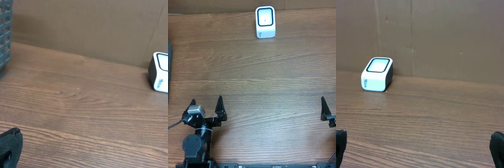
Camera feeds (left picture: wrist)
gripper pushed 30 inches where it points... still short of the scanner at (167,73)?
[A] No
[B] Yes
A
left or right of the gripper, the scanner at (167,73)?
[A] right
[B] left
A
